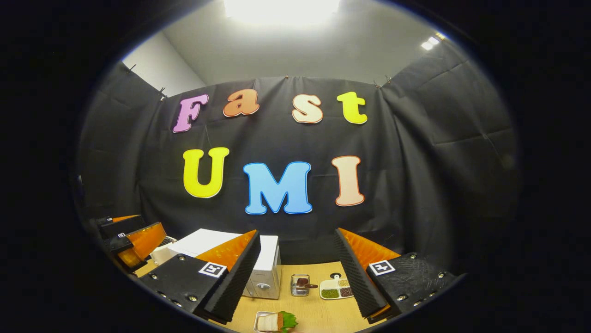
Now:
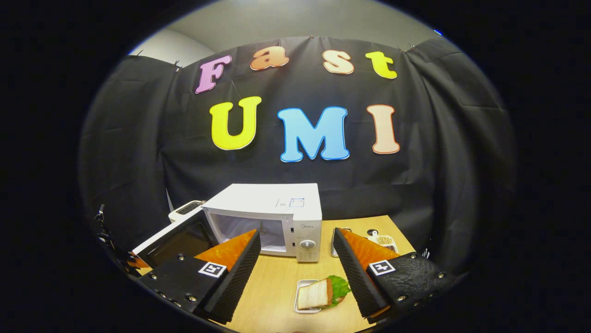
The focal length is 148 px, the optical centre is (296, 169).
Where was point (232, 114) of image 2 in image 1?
[202, 162]
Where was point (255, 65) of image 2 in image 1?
[227, 111]
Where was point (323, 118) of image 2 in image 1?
[286, 173]
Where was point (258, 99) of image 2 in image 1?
[226, 150]
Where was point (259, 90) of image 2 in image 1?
[229, 139]
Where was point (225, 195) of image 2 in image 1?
[194, 237]
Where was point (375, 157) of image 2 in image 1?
[339, 209]
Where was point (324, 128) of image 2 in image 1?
[287, 184]
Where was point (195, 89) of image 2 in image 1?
[172, 127]
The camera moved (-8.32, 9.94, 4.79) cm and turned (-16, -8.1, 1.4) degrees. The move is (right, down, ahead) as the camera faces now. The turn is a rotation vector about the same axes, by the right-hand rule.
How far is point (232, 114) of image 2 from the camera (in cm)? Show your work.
Match in image 1: (202, 162)
Lens distortion: too large to triangulate
Estimated depth ≈ 70.9 cm
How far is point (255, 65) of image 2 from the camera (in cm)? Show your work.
Match in image 1: (227, 111)
Lens distortion: too large to triangulate
Estimated depth ≈ 64.0 cm
